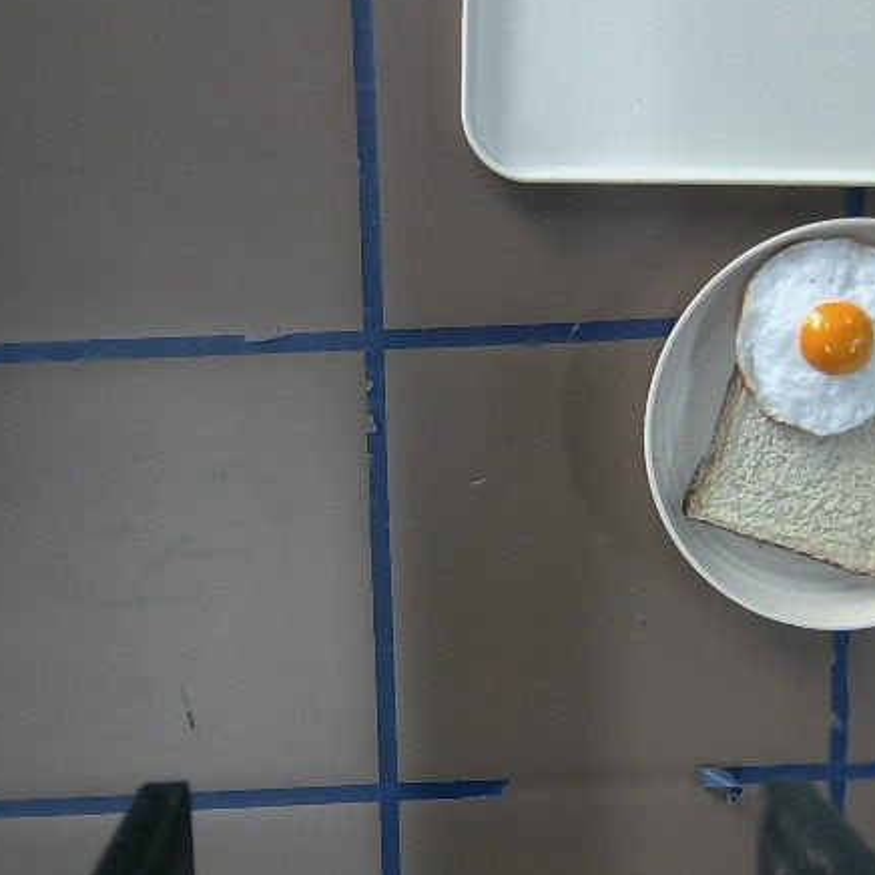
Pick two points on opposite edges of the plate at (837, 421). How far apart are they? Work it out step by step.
True size ≈ 19.8 cm
Endpoints: (837, 219), (837, 629)
Size in pixels = 629 − 219 = 410 px
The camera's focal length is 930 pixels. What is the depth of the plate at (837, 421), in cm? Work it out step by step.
Depth = focal length × true size / size in pixels = 930 × 19.8 / 410 = 44.9 cm
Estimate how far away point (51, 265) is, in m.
0.459
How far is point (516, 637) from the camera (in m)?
0.487
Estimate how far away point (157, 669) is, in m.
0.486
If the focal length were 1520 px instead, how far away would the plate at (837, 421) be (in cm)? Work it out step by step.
Depth = focal length × true size / size in pixels = 1520 × 19.8 / 410 = 73.4 cm
